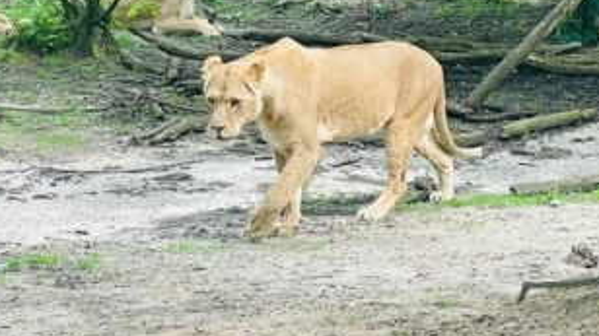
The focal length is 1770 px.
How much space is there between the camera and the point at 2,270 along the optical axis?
930 cm

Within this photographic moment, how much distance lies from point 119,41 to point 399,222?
6.55 m

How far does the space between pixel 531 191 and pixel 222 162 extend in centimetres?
249

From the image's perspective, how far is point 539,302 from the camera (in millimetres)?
7697

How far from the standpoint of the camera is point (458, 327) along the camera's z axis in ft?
24.4

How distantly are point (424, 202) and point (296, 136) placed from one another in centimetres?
124

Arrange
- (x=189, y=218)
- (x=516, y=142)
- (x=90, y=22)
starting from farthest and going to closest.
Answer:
(x=90, y=22) > (x=516, y=142) > (x=189, y=218)

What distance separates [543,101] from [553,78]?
74 centimetres

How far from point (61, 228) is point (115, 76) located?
4.94 metres

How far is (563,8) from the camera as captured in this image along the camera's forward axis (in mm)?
13252

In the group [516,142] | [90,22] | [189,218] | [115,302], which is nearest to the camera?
[115,302]

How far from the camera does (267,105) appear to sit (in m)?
10.6

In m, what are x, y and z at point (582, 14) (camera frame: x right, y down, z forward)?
(2.49, -1.35, 15.66)

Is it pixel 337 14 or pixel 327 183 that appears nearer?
pixel 327 183

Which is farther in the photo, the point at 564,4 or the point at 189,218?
the point at 564,4

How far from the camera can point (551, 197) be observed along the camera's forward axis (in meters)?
11.0

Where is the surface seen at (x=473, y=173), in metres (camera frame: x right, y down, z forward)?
(1.21, 0.04, 12.34)

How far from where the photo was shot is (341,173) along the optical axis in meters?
12.5

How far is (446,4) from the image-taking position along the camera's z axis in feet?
60.8

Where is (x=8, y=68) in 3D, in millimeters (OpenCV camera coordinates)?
(-2612, -891, 15852)

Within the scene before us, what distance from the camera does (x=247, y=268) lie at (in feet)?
30.1

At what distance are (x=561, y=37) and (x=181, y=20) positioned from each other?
386 cm

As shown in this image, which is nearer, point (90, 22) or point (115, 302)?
point (115, 302)
